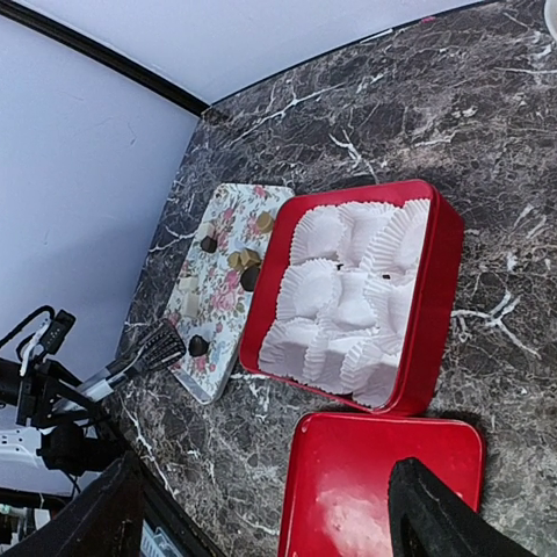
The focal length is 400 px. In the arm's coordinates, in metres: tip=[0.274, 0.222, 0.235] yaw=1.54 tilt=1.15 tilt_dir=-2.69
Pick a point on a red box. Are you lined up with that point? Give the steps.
Red box: pixel (435, 283)
Spot straight below the gripper: (496, 454)
Gap right in the picture ≈ -0.014 m
Gap up in the picture ≈ 0.131 m
Picture right, in the arm's axes = (cos(yaw), sin(yaw)) = (cos(1.54), sin(1.54)) = (0.031, 1.000)
Picture up, in the arm's axes = (-sin(yaw), cos(yaw)) = (-1.000, 0.031)
Move = gap right * picture right + gap up * picture up = -0.014 * (0.031, 1.000) + 0.131 * (-1.000, 0.031) = (-0.131, -0.010) m
Goal = tip + move = (0.274, 0.222) + (-0.131, -0.010) = (0.143, 0.212) m
Length of the move = sqrt((-0.131)^2 + (-0.010)^2) = 0.131 m
Lined up (within 0.02 m)? 0.131 >= 0.02, so no
